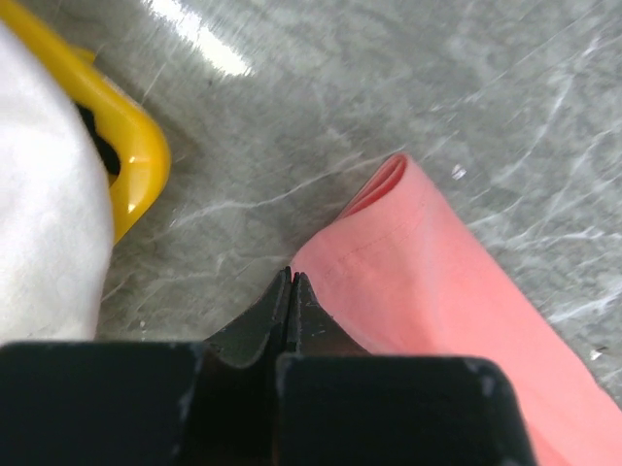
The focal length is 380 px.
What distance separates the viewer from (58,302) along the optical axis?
0.100 meters

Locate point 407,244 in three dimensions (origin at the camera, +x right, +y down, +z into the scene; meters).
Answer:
(0.053, 0.005, 0.206)

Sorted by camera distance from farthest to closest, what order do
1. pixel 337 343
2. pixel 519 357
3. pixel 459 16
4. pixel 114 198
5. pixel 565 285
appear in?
pixel 519 357
pixel 565 285
pixel 459 16
pixel 114 198
pixel 337 343

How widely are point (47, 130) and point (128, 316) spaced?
0.124 metres

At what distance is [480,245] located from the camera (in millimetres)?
214

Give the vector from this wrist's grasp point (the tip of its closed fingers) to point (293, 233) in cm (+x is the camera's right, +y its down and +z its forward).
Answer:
(-0.2, -1.9, 4.2)

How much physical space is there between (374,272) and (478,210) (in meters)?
0.066

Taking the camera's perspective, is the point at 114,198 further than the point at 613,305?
No

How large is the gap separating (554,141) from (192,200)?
0.621ft

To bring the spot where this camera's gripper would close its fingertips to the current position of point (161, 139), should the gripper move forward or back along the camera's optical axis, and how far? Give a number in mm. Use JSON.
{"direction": "back", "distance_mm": 37}

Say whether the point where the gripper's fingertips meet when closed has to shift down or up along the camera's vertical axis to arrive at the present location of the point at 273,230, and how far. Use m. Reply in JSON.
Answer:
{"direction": "up", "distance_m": 0.020}

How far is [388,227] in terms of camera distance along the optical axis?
20.0 cm

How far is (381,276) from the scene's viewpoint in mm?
207

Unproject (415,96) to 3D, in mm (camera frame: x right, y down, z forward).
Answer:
(50, -66, 180)

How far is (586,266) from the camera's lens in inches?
9.13

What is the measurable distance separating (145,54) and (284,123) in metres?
0.063

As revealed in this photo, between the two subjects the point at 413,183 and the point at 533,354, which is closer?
the point at 413,183

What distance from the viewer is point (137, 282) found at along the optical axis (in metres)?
0.184

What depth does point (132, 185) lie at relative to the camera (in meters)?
0.111

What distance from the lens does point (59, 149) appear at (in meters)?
0.089

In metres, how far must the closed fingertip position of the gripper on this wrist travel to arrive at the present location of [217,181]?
0.062

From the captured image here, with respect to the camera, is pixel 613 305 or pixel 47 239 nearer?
pixel 47 239

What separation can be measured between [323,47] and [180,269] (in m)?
0.123

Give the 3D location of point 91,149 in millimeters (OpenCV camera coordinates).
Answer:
(-53, -21, 92)

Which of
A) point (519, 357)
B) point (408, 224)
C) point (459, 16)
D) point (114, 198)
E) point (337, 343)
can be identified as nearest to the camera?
point (337, 343)

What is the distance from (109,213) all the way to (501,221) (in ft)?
0.637

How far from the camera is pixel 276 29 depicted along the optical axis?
0.525 feet
